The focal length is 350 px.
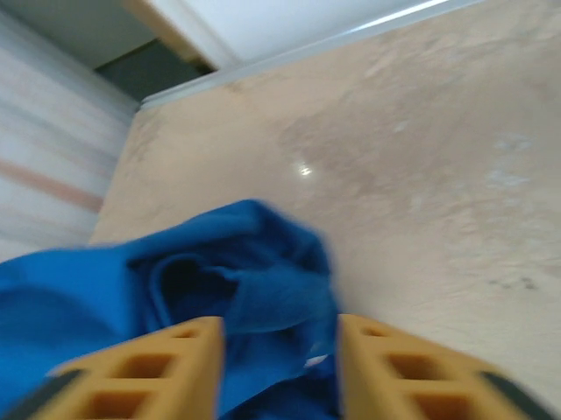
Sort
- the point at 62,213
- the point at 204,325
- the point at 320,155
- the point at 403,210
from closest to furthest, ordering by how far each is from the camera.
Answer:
1. the point at 204,325
2. the point at 403,210
3. the point at 320,155
4. the point at 62,213

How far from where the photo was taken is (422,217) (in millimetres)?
349

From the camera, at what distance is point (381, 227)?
1.214 feet

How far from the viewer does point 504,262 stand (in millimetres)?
295

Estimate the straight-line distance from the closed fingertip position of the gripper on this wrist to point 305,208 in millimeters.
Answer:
344

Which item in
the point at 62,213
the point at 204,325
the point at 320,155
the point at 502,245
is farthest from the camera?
the point at 62,213

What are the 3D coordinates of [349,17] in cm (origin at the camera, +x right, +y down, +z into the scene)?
(11.8, -31.6, 57.0)

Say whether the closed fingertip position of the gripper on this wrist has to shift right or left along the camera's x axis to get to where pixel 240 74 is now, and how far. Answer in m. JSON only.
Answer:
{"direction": "left", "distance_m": 0.070}

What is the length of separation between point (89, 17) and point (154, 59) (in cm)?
63.2

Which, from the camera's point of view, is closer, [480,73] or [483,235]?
[483,235]

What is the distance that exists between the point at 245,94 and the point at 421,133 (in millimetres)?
323

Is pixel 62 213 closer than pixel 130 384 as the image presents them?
No

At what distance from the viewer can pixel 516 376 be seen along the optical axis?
26.4 cm

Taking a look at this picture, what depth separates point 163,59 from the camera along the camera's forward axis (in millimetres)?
2680

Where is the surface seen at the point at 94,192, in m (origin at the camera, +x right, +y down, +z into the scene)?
(-0.424, -0.037, 0.790)

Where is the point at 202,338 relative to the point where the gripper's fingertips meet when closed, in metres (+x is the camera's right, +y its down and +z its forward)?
(-0.018, -0.005, -0.017)

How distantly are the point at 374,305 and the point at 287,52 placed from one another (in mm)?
432

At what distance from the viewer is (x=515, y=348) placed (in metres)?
0.271

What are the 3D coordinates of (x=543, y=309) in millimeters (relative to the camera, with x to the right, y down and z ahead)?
(209, 80, 270)

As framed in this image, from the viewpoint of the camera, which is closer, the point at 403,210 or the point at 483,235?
the point at 483,235

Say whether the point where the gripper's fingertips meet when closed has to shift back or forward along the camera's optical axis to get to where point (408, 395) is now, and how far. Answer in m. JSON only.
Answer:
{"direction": "back", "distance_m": 0.036}

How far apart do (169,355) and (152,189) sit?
62.3 cm

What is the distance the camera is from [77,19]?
9.213ft

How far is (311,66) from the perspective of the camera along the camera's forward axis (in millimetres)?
526

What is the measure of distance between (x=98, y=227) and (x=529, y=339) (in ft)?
2.390

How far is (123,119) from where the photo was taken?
0.842m

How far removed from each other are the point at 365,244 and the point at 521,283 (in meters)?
0.141
